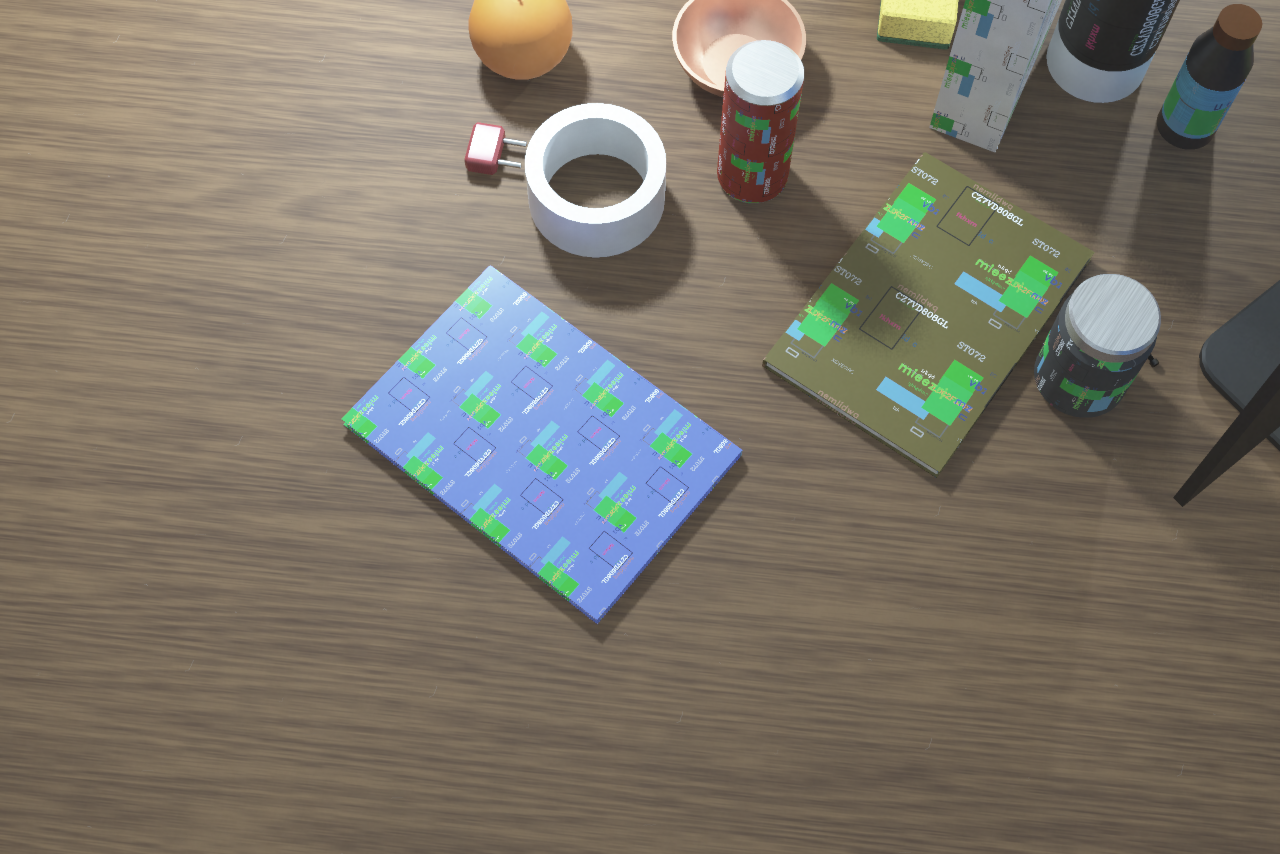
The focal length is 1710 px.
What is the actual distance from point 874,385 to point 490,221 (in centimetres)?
30.6

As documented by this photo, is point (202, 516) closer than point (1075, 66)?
Yes

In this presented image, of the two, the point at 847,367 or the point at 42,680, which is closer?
the point at 42,680

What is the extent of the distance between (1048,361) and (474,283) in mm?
406

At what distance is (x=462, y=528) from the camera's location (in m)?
1.162

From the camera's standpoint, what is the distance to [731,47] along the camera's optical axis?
131.8cm

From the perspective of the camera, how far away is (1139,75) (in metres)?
1.286

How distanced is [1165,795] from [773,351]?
392 millimetres

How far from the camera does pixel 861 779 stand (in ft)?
3.592

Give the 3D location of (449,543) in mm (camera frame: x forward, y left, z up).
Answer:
(1158, 129, -79)

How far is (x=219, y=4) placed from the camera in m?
1.336

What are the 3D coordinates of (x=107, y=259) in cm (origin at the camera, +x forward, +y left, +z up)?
(124.4, 38.7, 12.2)

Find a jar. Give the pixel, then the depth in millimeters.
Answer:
(1097,345), 1108 millimeters

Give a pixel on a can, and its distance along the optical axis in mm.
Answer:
(759, 120), 1163 mm

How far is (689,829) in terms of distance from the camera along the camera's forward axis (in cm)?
108.1

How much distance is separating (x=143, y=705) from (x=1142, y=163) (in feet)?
2.666

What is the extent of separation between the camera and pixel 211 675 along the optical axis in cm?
112.0

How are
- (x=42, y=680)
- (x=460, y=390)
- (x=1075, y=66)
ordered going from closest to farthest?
(x=42, y=680) → (x=460, y=390) → (x=1075, y=66)

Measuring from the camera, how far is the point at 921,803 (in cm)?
108.9
